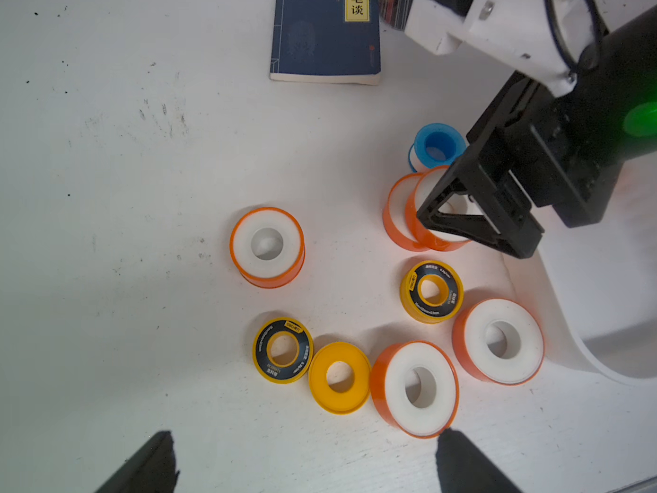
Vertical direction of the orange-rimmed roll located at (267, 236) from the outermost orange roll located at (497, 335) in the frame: up
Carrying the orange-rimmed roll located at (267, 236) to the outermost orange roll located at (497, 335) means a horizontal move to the right in the frame.
